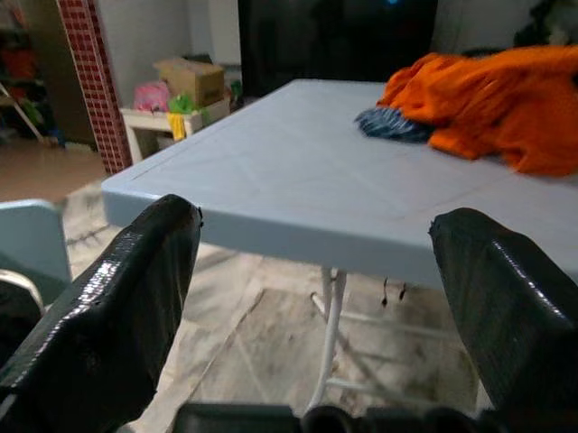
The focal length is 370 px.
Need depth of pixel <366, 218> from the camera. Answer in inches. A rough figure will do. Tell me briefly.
Looks like 12 inches.
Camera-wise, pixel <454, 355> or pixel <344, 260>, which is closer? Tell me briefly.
That would be pixel <344, 260>.
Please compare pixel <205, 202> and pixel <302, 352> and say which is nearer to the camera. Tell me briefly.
Should be pixel <205, 202>.
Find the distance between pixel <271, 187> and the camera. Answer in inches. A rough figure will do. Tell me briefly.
It's 14 inches away.
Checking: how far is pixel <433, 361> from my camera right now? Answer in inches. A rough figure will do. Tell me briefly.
Somewhere near 42 inches.
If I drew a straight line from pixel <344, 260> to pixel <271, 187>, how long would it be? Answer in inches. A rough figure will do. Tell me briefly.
Approximately 4 inches.
